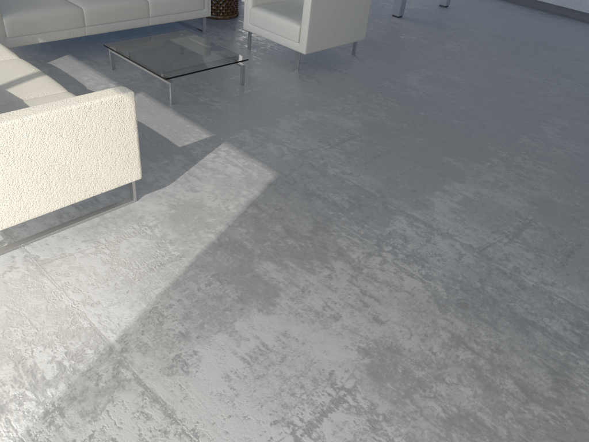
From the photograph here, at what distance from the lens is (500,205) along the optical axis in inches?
112

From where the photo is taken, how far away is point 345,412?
170 centimetres

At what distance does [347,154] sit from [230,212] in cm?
96

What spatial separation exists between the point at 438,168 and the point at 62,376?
233cm

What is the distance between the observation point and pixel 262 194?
2692mm

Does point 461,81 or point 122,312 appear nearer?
point 122,312

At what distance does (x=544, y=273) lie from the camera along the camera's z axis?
7.87ft

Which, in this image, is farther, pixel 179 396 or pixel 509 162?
pixel 509 162

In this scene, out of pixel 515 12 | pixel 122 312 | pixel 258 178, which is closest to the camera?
pixel 122 312

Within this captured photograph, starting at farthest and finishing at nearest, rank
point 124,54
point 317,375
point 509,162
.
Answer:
point 124,54 > point 509,162 > point 317,375

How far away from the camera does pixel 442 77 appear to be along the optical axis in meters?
4.45

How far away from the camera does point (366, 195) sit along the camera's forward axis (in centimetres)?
279

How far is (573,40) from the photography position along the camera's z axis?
5.90 meters

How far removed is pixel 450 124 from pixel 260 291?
2218 mm

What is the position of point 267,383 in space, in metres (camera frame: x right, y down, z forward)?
(-0.09, 0.56, 1.76)

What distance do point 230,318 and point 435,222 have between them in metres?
1.24

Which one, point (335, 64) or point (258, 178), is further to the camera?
point (335, 64)

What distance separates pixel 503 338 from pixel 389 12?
5.02 metres

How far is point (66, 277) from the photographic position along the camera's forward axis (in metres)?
2.07

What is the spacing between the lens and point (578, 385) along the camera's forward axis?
1.89m

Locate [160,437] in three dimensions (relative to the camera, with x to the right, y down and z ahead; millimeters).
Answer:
(-410, 663, 1566)

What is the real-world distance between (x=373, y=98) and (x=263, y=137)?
114cm

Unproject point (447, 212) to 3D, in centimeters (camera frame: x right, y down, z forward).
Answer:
(82, -4, 273)
